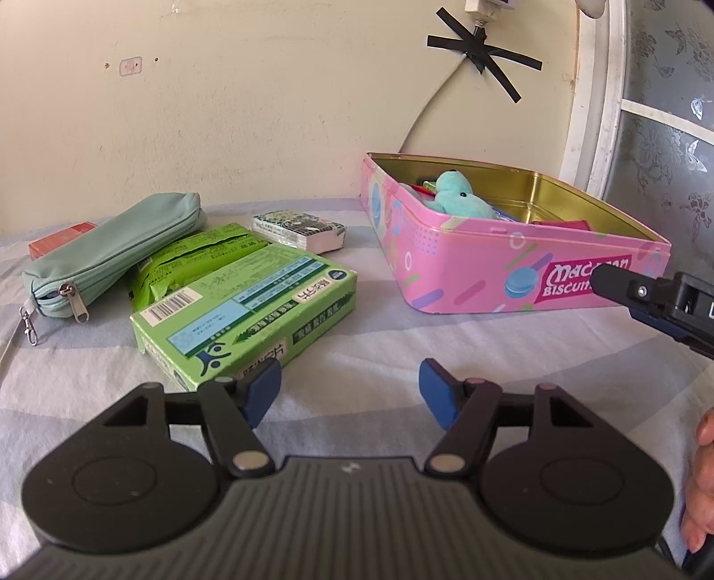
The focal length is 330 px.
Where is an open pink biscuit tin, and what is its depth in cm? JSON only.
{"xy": [469, 272], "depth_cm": 21.1}
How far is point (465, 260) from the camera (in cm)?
20.6
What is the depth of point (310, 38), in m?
0.349
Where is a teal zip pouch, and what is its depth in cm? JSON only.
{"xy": [112, 254], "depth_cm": 20.5}
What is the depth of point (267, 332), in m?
0.160
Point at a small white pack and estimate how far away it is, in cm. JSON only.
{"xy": [299, 230], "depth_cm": 27.8}
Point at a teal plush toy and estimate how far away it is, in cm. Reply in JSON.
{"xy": [460, 199], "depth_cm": 27.8}
